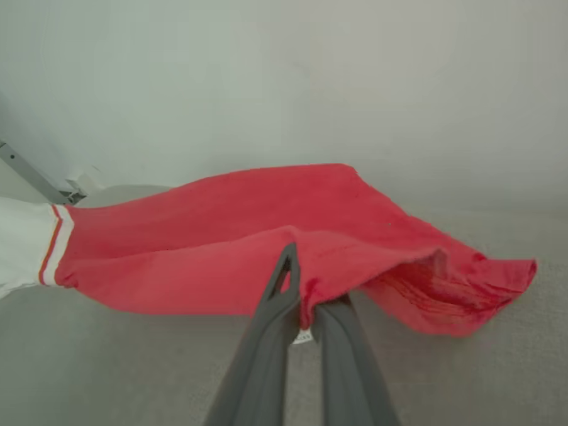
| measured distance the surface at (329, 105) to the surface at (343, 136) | 67 millimeters |
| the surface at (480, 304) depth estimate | 233 millimeters |
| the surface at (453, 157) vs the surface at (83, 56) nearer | the surface at (453, 157) |
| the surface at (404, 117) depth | 490 millimeters |
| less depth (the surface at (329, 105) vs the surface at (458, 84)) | the surface at (458, 84) |
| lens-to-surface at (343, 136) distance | 575 millimeters |
